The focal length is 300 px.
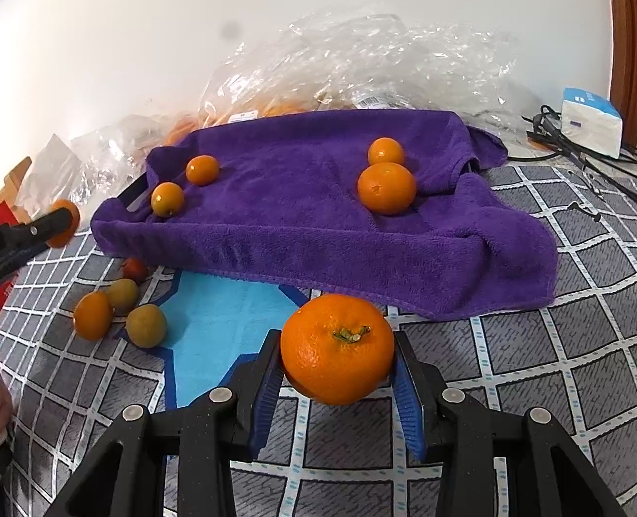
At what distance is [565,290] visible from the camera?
0.423ft

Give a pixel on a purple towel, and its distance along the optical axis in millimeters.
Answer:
[312,218], 214 millimeters

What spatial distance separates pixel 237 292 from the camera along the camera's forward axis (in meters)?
0.183

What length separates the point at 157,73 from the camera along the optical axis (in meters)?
0.425

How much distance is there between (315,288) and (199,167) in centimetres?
19.7

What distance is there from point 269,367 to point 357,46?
41.9 centimetres

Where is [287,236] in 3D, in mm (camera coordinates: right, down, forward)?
(-16, -11, 156)

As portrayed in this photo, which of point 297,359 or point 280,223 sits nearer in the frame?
point 297,359

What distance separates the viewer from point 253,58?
354 millimetres

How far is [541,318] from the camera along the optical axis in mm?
124

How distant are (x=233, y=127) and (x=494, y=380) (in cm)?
37.1

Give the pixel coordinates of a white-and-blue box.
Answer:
[591,118]

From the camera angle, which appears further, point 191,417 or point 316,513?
point 316,513

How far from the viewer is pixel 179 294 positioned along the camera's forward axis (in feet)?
0.632

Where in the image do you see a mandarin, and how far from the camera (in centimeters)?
[337,349], 9.4 centimeters

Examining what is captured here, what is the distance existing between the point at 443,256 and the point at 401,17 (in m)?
0.407

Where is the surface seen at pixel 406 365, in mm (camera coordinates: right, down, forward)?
(28, 34, 89)

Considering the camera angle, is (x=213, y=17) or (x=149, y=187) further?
(x=213, y=17)

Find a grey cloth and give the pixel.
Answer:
[550,369]

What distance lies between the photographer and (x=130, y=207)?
0.917ft

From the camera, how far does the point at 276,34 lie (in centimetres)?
33.4
